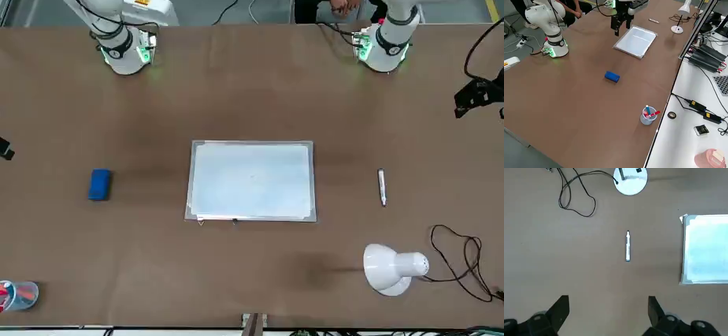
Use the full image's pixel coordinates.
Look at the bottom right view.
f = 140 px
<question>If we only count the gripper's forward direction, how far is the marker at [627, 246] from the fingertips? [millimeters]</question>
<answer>445 millimeters</answer>
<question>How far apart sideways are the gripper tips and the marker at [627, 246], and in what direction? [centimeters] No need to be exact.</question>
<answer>Right 5 centimeters</answer>
